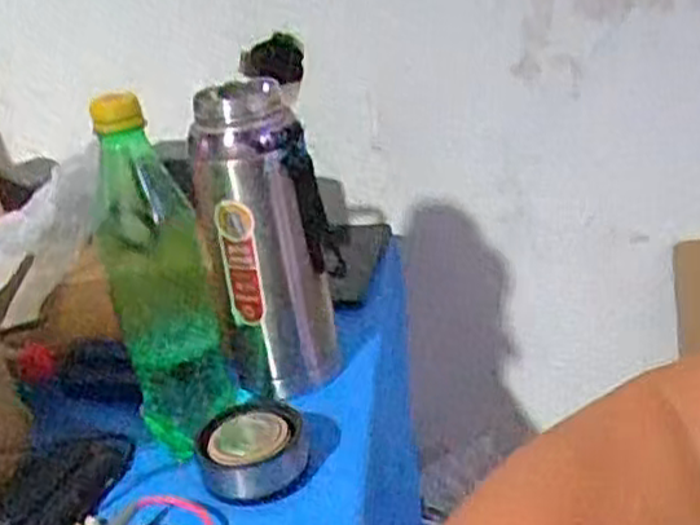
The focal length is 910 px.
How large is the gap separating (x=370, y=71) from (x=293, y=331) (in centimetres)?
26.1

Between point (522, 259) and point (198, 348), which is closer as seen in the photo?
point (198, 348)

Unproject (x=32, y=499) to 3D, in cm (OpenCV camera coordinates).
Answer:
(-19.0, 14.2, 55.2)

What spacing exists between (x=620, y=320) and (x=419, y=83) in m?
0.541

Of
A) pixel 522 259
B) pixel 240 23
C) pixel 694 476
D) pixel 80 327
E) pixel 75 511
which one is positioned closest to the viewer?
pixel 694 476

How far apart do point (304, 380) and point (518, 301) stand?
1.595 ft

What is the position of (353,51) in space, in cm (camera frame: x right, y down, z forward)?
(0.3, -17.7, 75.6)

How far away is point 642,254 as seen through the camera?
41.83 inches

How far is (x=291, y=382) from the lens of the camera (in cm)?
64.9

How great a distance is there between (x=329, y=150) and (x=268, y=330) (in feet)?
1.250

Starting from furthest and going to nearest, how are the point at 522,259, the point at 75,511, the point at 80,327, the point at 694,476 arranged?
the point at 522,259
the point at 80,327
the point at 75,511
the point at 694,476

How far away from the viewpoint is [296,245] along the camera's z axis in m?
0.628

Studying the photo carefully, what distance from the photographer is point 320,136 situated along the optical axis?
970 mm

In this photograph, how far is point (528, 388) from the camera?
1.157m

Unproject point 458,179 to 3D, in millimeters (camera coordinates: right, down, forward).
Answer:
(112, -86, 933)

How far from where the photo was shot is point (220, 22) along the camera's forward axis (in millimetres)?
904

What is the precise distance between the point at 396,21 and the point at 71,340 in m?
0.342

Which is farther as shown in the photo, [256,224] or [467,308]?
[467,308]

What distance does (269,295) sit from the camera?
2.058 ft

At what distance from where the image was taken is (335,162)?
1.008 meters

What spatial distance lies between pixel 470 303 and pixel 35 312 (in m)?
0.539

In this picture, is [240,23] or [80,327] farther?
[240,23]

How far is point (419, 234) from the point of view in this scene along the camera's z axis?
3.207ft
